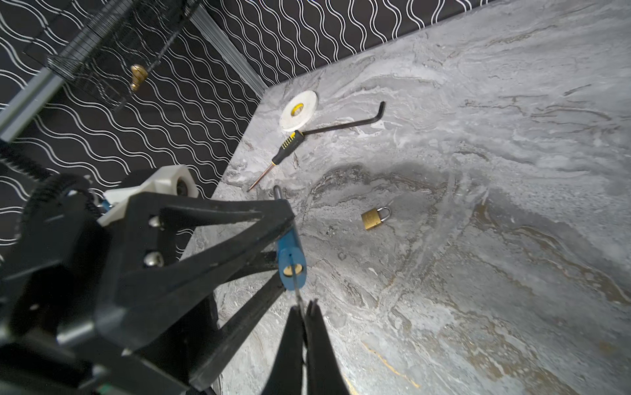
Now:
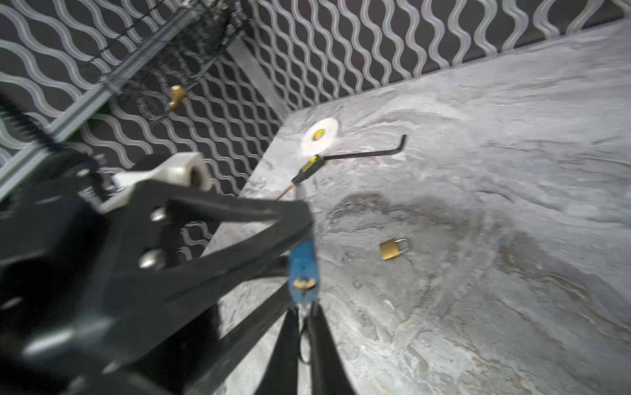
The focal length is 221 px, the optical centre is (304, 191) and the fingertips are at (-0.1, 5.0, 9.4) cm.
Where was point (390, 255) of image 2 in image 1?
[373, 224]
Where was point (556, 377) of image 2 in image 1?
[526, 320]
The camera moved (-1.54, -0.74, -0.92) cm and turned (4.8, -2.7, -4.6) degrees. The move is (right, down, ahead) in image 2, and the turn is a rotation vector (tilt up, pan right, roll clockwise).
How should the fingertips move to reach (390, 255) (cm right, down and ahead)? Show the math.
In image 1: (373, 224)
Lens distortion: small
Without the rotation = (373, 224) rotated by (-4.8, 2.7, 4.6) degrees = (382, 250)
Parallax in x = 382 - 390 = -8 px, too small to triangulate
Depth ~ 31.1 cm
Right of the camera ~ 12.2 cm
Down from the camera ~ 8.4 cm
Offset = (right, down, depth) - fingertips = (12.2, 8.4, 31.1) - (-0.1, 5.0, 9.4) = (12.3, 3.4, 21.7) cm
Between the fingers? no
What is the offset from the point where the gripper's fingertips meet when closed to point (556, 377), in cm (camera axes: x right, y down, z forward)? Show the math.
In image 1: (526, 320)
Lens distortion: small
Without the rotation = (526, 320) rotated by (-4.8, 2.7, 4.6) degrees = (549, 374)
Parallax in x = 549 - 556 = -7 px, too small to triangulate
Depth ~ 18.7 cm
Right of the camera ~ 21.4 cm
Down from the camera ~ 14.7 cm
Offset = (right, down, depth) - fingertips = (21.4, 14.7, 18.7) - (-0.1, 5.0, 9.4) = (21.5, 9.7, 9.3) cm
Between the fingers? no
